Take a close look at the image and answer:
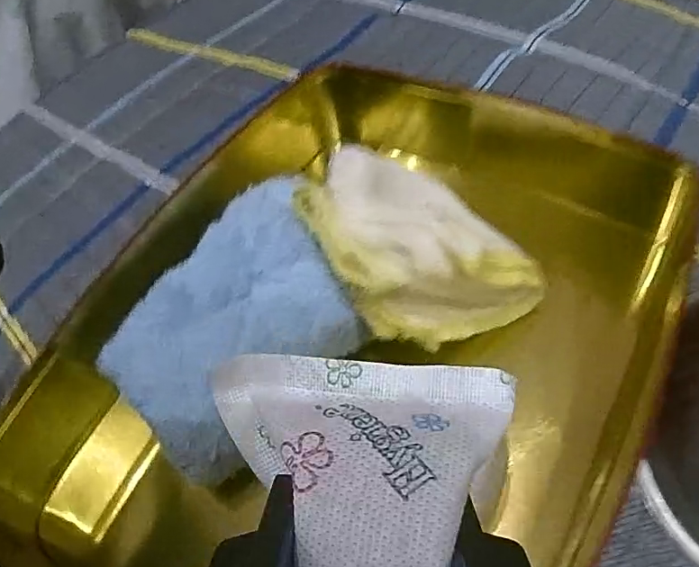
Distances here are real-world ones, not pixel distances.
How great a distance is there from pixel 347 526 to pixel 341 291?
3.94 inches

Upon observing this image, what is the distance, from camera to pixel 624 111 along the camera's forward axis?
0.864 feet

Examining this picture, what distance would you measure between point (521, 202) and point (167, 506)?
18.6 cm

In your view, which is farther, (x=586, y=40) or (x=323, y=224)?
(x=586, y=40)

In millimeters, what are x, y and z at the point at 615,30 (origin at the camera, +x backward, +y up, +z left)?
(-314, 176, -174)

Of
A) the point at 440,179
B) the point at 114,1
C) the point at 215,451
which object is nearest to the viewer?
the point at 215,451

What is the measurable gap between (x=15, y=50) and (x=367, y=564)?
2.718 ft

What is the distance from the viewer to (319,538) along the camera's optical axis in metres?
0.093

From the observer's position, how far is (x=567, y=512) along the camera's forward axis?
15.2 centimetres

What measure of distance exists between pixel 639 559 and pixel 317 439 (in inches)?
4.55

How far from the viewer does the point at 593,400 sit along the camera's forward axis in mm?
173

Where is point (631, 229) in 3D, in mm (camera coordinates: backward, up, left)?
(-208, 25, -116)

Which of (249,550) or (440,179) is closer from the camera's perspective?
(249,550)

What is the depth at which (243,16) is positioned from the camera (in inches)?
15.68

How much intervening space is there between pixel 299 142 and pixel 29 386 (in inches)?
6.01

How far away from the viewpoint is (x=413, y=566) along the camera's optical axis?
0.086m

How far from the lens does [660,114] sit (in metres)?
0.259

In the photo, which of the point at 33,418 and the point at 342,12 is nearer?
the point at 33,418

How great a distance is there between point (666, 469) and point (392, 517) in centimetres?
11.2

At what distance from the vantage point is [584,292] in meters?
0.198

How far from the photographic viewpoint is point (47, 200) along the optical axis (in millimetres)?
297

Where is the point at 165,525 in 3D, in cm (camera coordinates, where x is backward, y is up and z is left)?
(-17.0, -8.1, 6.4)

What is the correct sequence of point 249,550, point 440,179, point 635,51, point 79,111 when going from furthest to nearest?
point 79,111 → point 635,51 → point 440,179 → point 249,550
